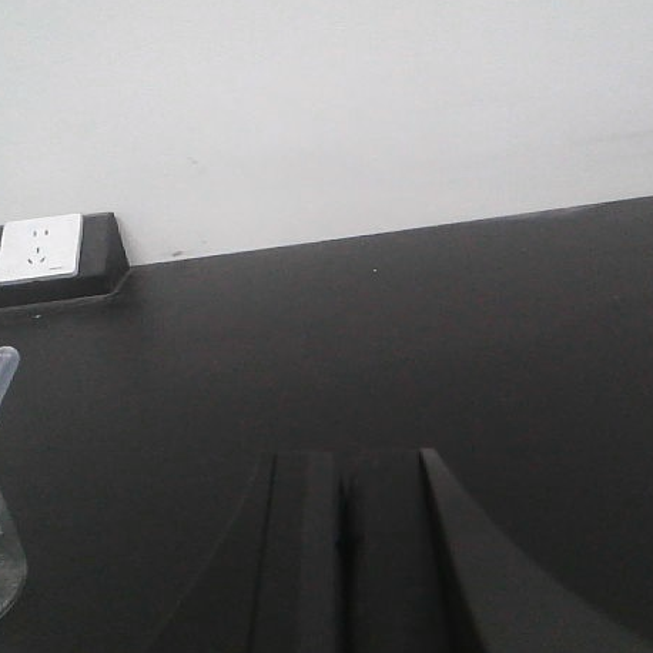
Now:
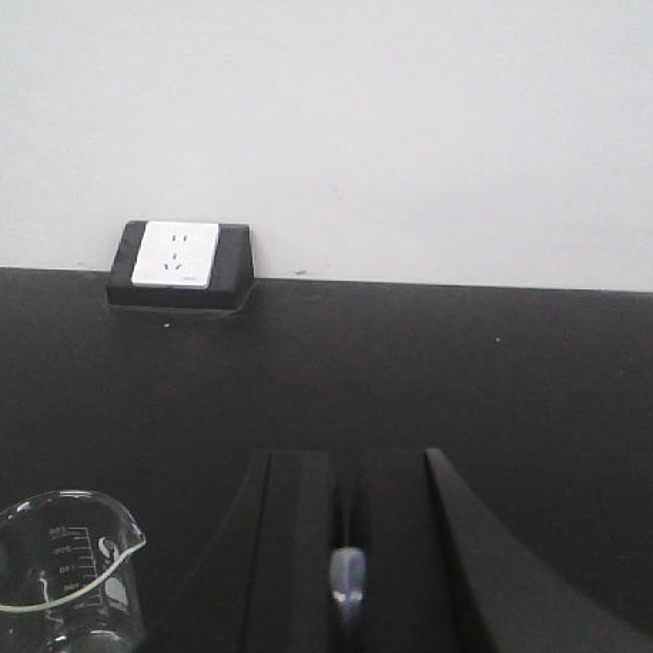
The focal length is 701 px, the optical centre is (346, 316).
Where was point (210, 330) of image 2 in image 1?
[85, 313]
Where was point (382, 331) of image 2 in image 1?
[263, 284]
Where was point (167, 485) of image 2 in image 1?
[44, 437]
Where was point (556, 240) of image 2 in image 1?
[417, 178]
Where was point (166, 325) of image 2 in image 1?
[36, 317]
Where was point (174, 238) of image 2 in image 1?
[35, 234]
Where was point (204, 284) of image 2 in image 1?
[73, 271]
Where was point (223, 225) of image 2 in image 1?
[86, 215]
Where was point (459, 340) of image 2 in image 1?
[339, 277]
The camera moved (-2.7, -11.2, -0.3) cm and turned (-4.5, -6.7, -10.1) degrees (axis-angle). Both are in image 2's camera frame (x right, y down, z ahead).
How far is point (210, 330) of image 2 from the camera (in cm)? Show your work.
Match in image 1: (85, 313)
Lens distortion: small
Without the rotation = (85, 313) rotated by (4.5, 6.7, 10.1) degrees = (182, 222)
Disparity in y = 222 - 330 = -108 px
Pixels from centre = 222 - 316 = -94 px
Depth = (focal length * move down - pixels from centre * move ahead) / disparity = (701 * (-11.2) - (-94) * (-0.3)) / (-108) = (-7851.2 - 28.2) / (-108) = -7879.4 / (-108) = 73.0 cm
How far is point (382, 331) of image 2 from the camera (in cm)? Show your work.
Match in image 1: (263, 284)
Lens distortion: small
Without the rotation = (263, 284) rotated by (4.5, 6.7, 10.1) degrees = (356, 222)
Disparity in y = 222 - 331 = -109 px
Pixels from centre = 222 - 316 = -94 px
Depth = (focal length * move down - pixels from centre * move ahead) / disparity = (701 * (-11.2) - (-94) * (-0.3)) / (-109) = (-7851.2 - 28.2) / (-109) = -7879.4 / (-109) = 72.3 cm
